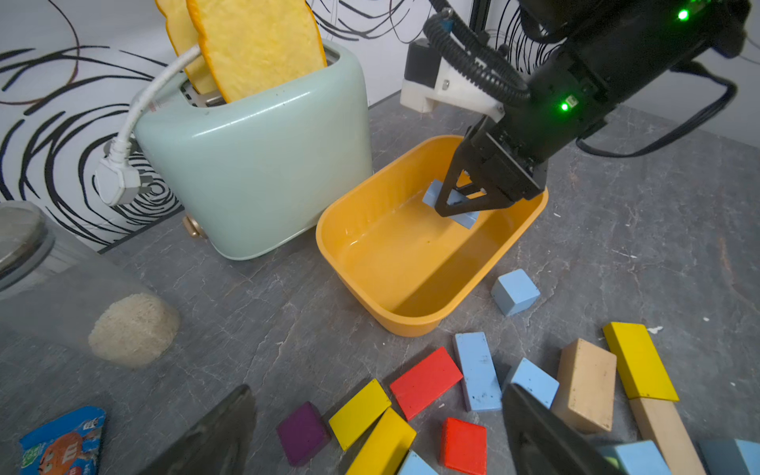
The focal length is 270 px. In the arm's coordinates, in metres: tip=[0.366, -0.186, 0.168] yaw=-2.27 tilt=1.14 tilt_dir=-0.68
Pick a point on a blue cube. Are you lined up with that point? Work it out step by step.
Blue cube: at (639, 459)
Going straight down, the gripper lands at: (386, 431)
Offset right in the image ≈ 0.177 m
Offset up in the image ≈ -0.019 m
Image right, in the arm's axes = (cos(yaw), sin(yaw)) = (cos(-2.27), sin(-2.27)) = (-0.644, -0.765)
Image up, in the arm's axes = (-sin(yaw), cos(yaw)) = (0.765, -0.644)
Move = offset right × image right + offset up × image up = 0.177 × (-0.644, -0.765) + (-0.019) × (0.765, -0.644) = (-0.129, -0.123) m
New position = tip + move = (0.366, -0.186) + (-0.129, -0.123) = (0.237, -0.309) m
Distance to move = √((-0.129)² + (-0.123)²) = 0.178 m
Lined up (within 0.02 m)? 0.178 ≥ 0.02, so no
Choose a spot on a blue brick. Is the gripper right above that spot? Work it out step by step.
Blue brick: at (481, 388)
Going straight down, the gripper lands at: (386, 431)
Offset right in the image ≈ 0.082 m
Offset up in the image ≈ 0.027 m
Image right, in the arm's axes = (cos(yaw), sin(yaw)) = (cos(-2.27), sin(-2.27)) = (-0.644, -0.765)
Image up, in the arm's axes = (-sin(yaw), cos(yaw)) = (0.765, -0.644)
Move = offset right × image right + offset up × image up = 0.082 × (-0.644, -0.765) + 0.027 × (0.765, -0.644) = (-0.032, -0.080) m
New position = tip + move = (0.366, -0.186) + (-0.032, -0.080) = (0.334, -0.266) m
Distance to move = √((-0.032)² + (-0.080)²) = 0.086 m
Lined up (within 0.02 m)? 0.086 ≥ 0.02, so no
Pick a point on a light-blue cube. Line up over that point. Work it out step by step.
Light-blue cube: at (515, 292)
Going straight down, the gripper lands at: (386, 431)
Offset right in the image ≈ 0.130 m
Offset up in the image ≈ 0.103 m
Image right, in the arm's axes = (cos(yaw), sin(yaw)) = (cos(-2.27), sin(-2.27)) = (-0.644, -0.765)
Image up, in the arm's axes = (-sin(yaw), cos(yaw)) = (0.765, -0.644)
Move = offset right × image right + offset up × image up = 0.130 × (-0.644, -0.765) + 0.103 × (0.765, -0.644) = (-0.005, -0.166) m
New position = tip + move = (0.366, -0.186) + (-0.005, -0.166) = (0.361, -0.352) m
Distance to move = √((-0.005)² + (-0.166)²) = 0.166 m
Lined up before moving (within 0.02 m)? 0.166 ≥ 0.02, so no
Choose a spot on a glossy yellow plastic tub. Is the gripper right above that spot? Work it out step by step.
Glossy yellow plastic tub: at (410, 263)
Going straight down, the gripper lands at: (386, 431)
Offset right in the image ≈ 0.032 m
Offset up in the image ≈ 0.156 m
Image right, in the arm's axes = (cos(yaw), sin(yaw)) = (cos(-2.27), sin(-2.27)) = (-0.644, -0.765)
Image up, in the arm's axes = (-sin(yaw), cos(yaw)) = (0.765, -0.644)
Move = offset right × image right + offset up × image up = 0.032 × (-0.644, -0.765) + 0.156 × (0.765, -0.644) = (0.099, -0.125) m
New position = tip + move = (0.366, -0.186) + (0.099, -0.125) = (0.465, -0.311) m
Distance to move = √(0.099² + (-0.125)²) = 0.159 m
Lined up (within 0.02 m)? 0.159 ≥ 0.02, so no
